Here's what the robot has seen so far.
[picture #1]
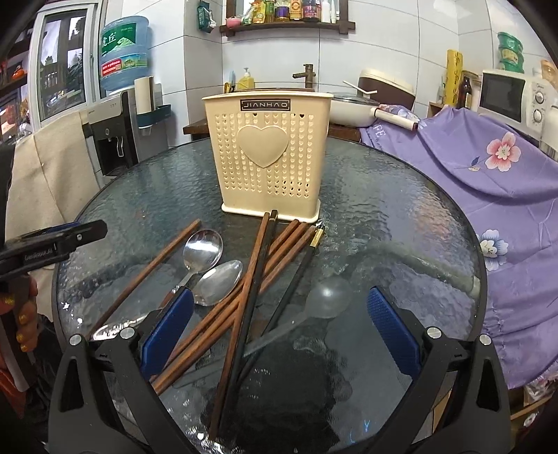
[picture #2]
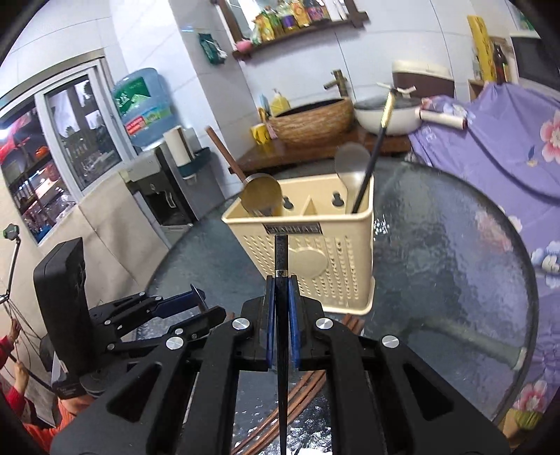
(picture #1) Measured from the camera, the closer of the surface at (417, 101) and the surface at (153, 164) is the surface at (153, 164).
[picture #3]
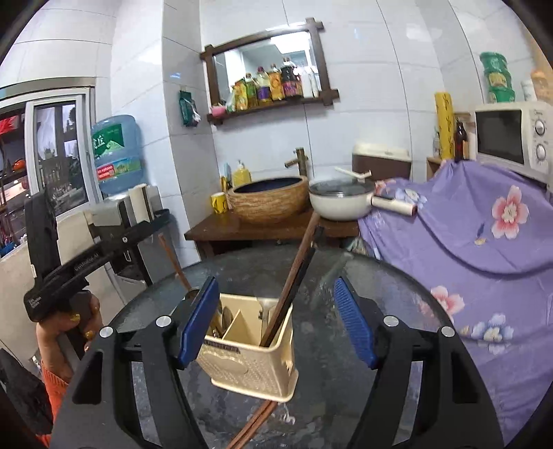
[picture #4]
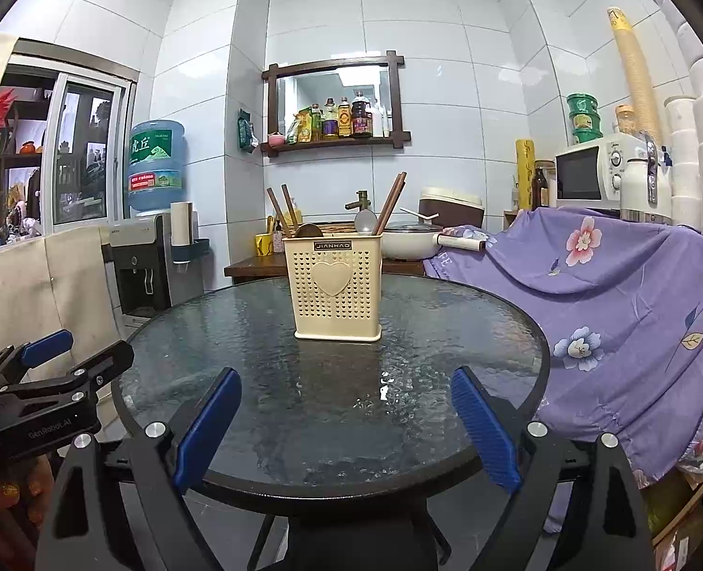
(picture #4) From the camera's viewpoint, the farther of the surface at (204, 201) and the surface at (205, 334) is the surface at (204, 201).
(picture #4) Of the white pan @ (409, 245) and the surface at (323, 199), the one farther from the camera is the surface at (323, 199).
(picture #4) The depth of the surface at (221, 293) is 29 inches.
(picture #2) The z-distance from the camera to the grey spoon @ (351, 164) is 7 inches.
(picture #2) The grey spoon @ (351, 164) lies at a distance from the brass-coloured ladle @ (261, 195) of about 4 inches.
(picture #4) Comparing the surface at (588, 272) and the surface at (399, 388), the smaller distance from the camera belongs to the surface at (399, 388).
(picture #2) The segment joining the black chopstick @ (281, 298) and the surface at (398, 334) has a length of 8 inches.
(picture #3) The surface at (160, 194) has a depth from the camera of 40 inches.
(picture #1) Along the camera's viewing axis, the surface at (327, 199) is 13 inches out.
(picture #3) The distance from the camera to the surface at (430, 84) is 31 inches.
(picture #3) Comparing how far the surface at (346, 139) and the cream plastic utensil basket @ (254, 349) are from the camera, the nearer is the cream plastic utensil basket @ (254, 349).
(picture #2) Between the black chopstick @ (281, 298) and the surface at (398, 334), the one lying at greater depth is the surface at (398, 334).
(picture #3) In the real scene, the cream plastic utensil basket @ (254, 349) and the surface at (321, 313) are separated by 10 inches, point to point.
